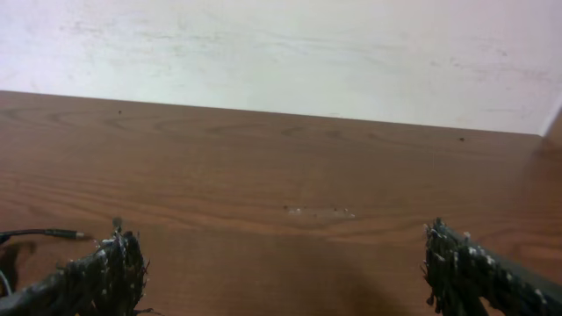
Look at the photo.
Q1. Looking at this photo, what's the depth of the slim plug at (52, 233)? Tell me briefly.
A1. Roughly 29.9 cm from the viewpoint.

Q2. Tell me the sideways distance I'd have to cover to line up with the slim plug at (52, 233). Tell me briefly.
A2. Something like 24.1 cm left.

